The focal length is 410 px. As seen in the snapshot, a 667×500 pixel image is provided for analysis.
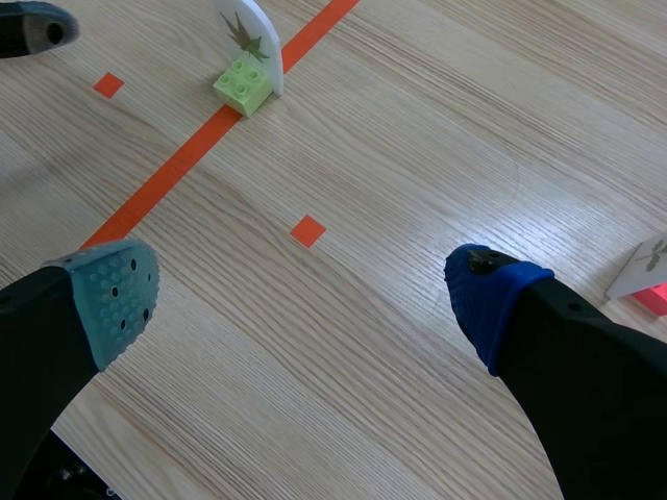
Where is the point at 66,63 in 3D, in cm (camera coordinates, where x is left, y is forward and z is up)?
(24.1, 35.4, 16.3)

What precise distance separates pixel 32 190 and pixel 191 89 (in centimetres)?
14.9

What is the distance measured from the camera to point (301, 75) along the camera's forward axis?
0.351 m

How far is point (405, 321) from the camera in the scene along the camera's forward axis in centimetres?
28.6

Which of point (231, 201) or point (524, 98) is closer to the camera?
point (231, 201)

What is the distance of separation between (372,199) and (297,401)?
0.156 m

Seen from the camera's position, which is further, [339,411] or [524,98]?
[524,98]

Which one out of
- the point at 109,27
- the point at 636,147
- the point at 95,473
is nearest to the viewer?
the point at 95,473

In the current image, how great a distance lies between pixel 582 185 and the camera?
32.0 cm

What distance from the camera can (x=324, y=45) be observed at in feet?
1.185

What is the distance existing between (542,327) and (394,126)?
28.0 centimetres

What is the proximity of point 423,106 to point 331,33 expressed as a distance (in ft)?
0.361

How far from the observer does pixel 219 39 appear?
0.363 metres

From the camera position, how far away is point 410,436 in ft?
0.863

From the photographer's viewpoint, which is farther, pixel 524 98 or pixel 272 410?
pixel 524 98

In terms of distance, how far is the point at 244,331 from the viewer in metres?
0.284

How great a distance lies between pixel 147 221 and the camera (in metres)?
0.308

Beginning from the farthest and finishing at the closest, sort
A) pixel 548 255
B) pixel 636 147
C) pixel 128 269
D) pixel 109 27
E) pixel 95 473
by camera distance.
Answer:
pixel 109 27, pixel 636 147, pixel 548 255, pixel 95 473, pixel 128 269

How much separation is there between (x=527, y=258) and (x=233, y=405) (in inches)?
9.17

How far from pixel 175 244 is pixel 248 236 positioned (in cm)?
5.5

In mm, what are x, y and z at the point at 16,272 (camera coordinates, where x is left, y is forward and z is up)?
(238, 295, -18)

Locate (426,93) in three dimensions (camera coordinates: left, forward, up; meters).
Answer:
(-0.074, 0.346, 0.132)

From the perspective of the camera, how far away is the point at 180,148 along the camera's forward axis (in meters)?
0.328
